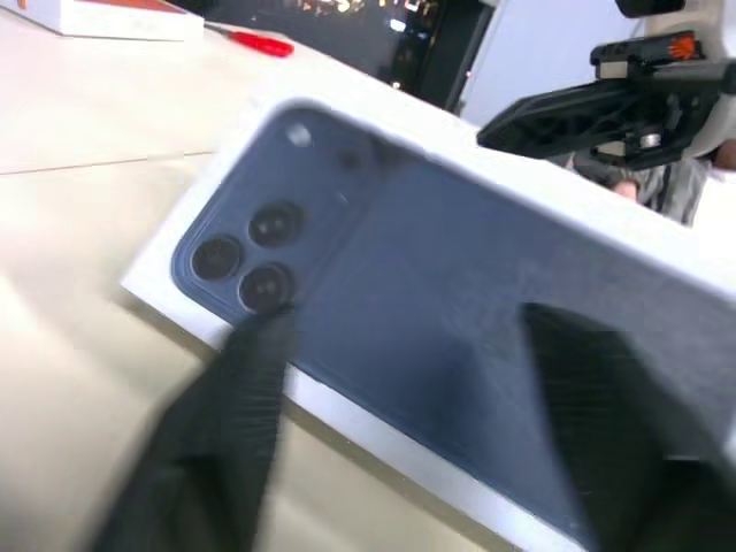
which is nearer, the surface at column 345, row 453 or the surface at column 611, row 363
surface at column 611, row 363
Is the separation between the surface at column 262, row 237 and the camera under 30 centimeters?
yes
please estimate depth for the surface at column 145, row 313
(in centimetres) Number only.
15.8
